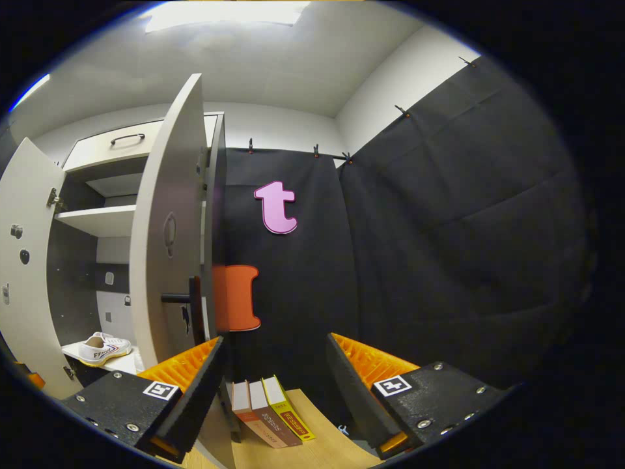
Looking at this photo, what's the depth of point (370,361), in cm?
9.8cm.

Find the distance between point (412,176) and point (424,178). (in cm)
6.4cm.

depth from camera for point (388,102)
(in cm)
130.2cm.

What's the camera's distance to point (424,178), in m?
0.681m.

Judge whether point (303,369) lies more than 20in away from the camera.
Yes.

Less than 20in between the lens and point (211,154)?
Yes.

